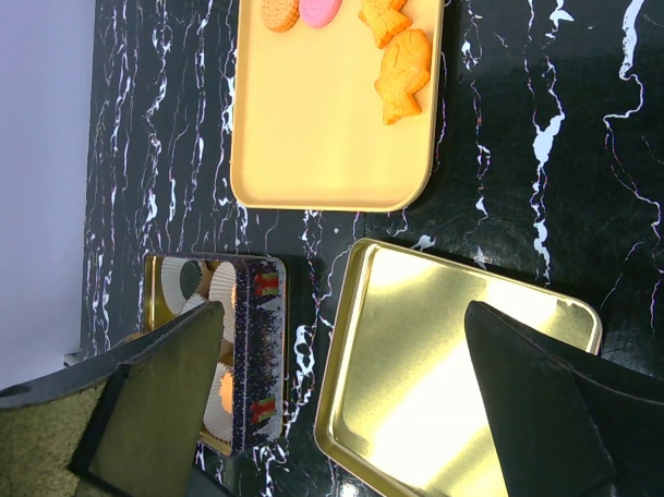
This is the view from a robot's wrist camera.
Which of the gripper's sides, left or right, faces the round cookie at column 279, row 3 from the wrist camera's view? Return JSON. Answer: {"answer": "left"}
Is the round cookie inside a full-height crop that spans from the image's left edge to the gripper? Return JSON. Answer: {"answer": "yes"}
